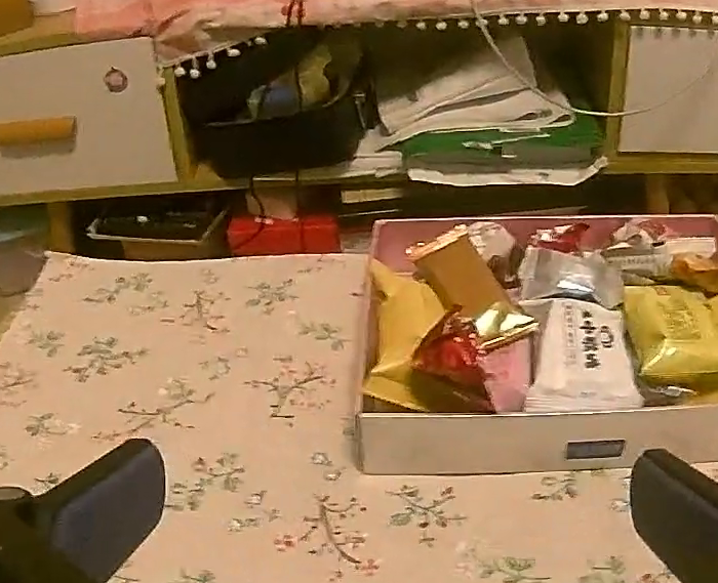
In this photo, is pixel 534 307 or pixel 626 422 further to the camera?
pixel 534 307

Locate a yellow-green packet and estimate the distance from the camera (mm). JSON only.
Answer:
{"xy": [688, 332], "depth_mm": 381}

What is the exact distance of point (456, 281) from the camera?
458mm

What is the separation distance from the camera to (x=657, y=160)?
916mm

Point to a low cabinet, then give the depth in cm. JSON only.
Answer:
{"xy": [42, 130], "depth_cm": 91.6}

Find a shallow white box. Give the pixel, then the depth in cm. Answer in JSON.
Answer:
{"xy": [586, 445], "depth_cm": 38.4}

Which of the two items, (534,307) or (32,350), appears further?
(32,350)

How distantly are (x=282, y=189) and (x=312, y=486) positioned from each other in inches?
24.84

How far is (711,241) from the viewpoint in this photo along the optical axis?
18.35 inches

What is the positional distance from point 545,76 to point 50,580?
3.252ft

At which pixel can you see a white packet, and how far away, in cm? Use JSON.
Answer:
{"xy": [581, 358], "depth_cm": 39.4}

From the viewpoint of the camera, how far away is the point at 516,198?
3.158 ft

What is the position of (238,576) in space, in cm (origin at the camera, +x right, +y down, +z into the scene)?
(-6.1, 14.1, 35.7)

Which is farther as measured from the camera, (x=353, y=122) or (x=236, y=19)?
(x=353, y=122)

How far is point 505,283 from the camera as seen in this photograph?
477 mm

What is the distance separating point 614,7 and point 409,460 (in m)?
0.634

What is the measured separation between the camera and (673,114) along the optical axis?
87.4 cm

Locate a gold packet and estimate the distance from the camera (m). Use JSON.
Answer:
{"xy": [457, 271], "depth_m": 0.464}

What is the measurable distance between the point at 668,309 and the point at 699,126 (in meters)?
0.589

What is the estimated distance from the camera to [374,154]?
93.5 cm

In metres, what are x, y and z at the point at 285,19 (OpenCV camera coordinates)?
(-0.085, -0.307, 0.827)

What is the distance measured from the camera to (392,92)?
987 millimetres
